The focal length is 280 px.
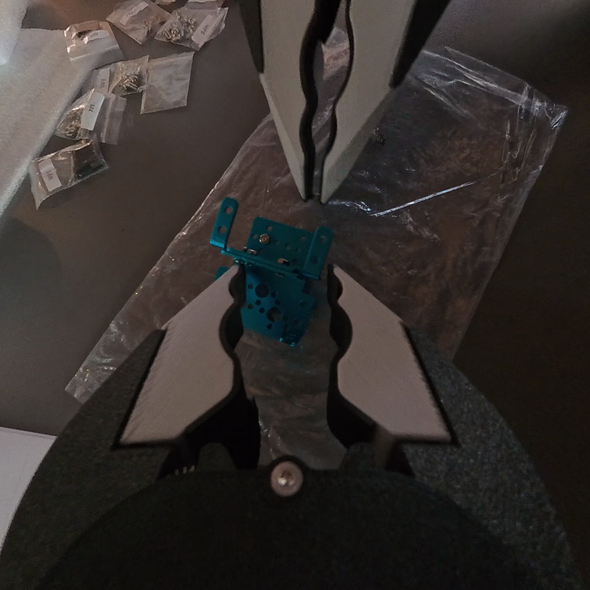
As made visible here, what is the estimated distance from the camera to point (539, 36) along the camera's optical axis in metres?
0.198

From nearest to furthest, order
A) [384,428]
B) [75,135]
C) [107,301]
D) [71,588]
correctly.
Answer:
1. [71,588]
2. [384,428]
3. [107,301]
4. [75,135]

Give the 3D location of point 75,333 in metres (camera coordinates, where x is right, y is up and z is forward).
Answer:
(-0.137, -0.024, 0.174)

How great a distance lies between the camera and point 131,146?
0.700 feet

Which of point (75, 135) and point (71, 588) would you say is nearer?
point (71, 588)

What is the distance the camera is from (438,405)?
0.228ft

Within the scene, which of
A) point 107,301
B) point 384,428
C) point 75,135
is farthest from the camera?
point 75,135

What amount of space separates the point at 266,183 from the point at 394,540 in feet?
0.611

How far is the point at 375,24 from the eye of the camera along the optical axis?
4.39 inches

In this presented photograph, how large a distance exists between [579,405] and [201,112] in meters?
0.289

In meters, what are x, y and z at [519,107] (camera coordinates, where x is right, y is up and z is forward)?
(0.142, 0.119, 0.183)

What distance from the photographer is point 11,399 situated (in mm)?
166

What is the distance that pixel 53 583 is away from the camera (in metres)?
0.039

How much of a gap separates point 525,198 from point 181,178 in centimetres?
21.7

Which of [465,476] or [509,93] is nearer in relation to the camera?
[465,476]

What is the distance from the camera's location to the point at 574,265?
0.152 m

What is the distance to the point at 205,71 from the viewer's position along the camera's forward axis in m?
0.227

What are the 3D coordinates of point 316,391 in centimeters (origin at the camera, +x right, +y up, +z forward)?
(1.1, -5.0, 14.8)

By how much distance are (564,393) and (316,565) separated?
0.507 ft

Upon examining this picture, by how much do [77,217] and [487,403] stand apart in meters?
0.254

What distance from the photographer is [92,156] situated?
21.0 centimetres
